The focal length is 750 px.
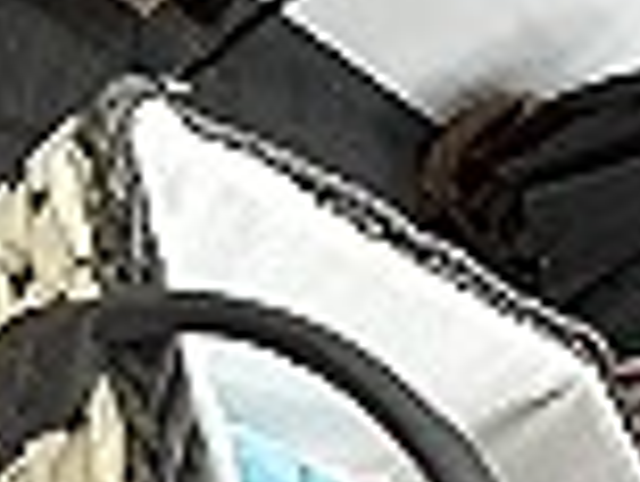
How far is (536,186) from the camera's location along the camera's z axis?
67.61 inches

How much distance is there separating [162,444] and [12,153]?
45.92 inches

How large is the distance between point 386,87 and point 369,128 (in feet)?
0.419

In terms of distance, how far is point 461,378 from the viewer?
434 millimetres

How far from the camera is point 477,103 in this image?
2.163m

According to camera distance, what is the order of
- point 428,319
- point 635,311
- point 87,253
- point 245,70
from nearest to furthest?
point 87,253
point 428,319
point 635,311
point 245,70

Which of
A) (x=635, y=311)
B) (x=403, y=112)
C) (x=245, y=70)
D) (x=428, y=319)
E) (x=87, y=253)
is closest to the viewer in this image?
(x=87, y=253)

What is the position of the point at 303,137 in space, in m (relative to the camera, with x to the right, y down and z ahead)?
(-0.040, -0.260, 1.881)

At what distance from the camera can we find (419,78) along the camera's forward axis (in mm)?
2108

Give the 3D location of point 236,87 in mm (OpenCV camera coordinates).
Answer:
(-192, -357, 1752)

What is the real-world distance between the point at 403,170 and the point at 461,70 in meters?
0.333

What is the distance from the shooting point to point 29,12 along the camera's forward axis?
1370 millimetres

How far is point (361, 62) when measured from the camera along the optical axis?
2.040 m

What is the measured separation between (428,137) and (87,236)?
84.69 inches

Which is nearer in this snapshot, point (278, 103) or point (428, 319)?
point (428, 319)

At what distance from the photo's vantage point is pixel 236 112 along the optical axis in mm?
1722

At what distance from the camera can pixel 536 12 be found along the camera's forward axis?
1922mm

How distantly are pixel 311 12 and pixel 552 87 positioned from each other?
2.530 feet

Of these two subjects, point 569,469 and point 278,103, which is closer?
point 569,469

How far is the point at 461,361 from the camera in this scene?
0.426 m

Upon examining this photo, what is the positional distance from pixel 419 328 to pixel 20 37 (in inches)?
46.23

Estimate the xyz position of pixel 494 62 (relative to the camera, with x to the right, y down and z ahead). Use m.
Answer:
(0.485, -0.495, 2.074)
